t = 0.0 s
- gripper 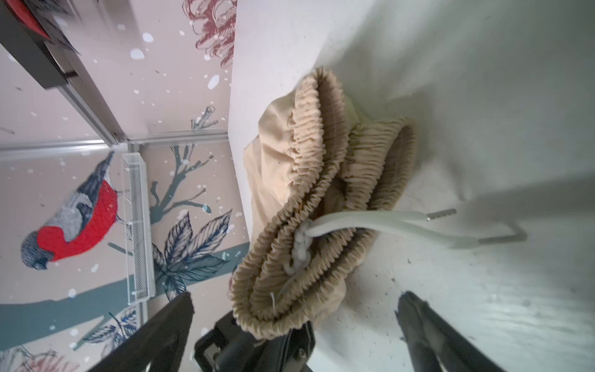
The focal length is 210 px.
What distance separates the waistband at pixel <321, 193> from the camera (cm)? 11.4
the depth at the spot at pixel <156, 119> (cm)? 77.4
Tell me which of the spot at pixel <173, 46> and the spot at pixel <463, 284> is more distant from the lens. spot at pixel <173, 46>
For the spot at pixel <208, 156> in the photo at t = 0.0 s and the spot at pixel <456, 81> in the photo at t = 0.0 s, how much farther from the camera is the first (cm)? 80.0
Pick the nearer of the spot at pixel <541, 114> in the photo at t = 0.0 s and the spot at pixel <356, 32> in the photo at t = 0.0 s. spot at pixel <541, 114> in the photo at t = 0.0 s
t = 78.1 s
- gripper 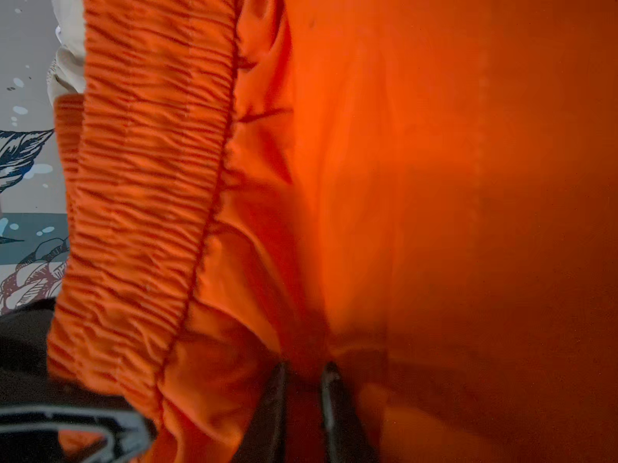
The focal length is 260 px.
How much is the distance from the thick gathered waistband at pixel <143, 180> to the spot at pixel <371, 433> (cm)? 10.1
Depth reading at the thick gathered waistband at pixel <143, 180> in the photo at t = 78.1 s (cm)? 8.5
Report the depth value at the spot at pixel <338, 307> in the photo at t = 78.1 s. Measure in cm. 8.7
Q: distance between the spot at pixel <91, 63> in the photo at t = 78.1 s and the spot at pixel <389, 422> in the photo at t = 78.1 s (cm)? 13.7
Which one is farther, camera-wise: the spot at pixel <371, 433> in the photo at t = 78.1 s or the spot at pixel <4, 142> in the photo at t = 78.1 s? spot at pixel <4, 142> in the photo at t = 78.1 s
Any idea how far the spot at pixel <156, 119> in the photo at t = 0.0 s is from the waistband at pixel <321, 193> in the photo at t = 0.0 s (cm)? 87.7
